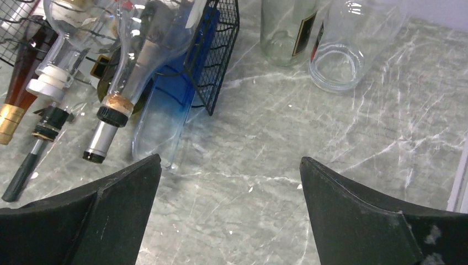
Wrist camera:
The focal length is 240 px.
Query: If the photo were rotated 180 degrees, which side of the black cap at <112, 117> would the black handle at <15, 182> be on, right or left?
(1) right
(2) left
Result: (1) right
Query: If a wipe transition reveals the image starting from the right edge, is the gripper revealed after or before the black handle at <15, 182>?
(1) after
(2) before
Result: (2) before
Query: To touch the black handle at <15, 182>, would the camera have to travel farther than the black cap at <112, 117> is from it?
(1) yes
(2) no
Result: (1) yes
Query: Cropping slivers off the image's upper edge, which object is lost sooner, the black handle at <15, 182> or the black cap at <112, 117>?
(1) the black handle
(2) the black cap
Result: (2) the black cap
